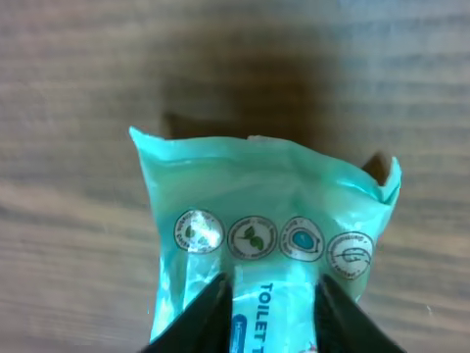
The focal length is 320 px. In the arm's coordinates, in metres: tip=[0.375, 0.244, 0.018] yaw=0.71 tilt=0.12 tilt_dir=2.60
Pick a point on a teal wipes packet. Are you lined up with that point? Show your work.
Teal wipes packet: pixel (265, 205)
Spot straight below the gripper: (270, 291)
Error right in the image ≈ -0.002 m
Error up in the image ≈ 0.027 m
Image right, in the arm's axes = (cos(yaw), sin(yaw)) = (cos(0.71), sin(0.71)) = (0.758, 0.652)
Image up, in the arm's axes = (-sin(yaw), cos(yaw)) = (-0.652, 0.758)
Move = error right · image right + error up · image up = -0.002 · (0.758, 0.652) + 0.027 · (-0.652, 0.758) = (-0.019, 0.019) m
New position = tip + move = (0.375, 0.244) + (-0.019, 0.019) = (0.356, 0.263) m
Length of the move = √((-0.019)² + 0.019²) = 0.027 m
Lined up (within 0.02 m)? 0.027 ≥ 0.02, so no
